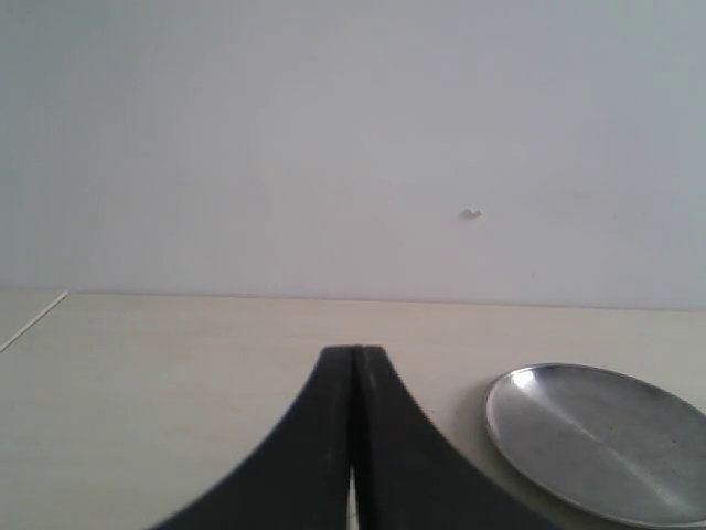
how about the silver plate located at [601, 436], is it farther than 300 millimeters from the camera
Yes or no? yes
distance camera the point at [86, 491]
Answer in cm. 39.5
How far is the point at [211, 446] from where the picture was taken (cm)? 44.2
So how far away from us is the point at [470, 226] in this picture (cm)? 67.0
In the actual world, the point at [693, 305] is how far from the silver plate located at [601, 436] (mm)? 347
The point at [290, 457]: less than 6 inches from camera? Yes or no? yes
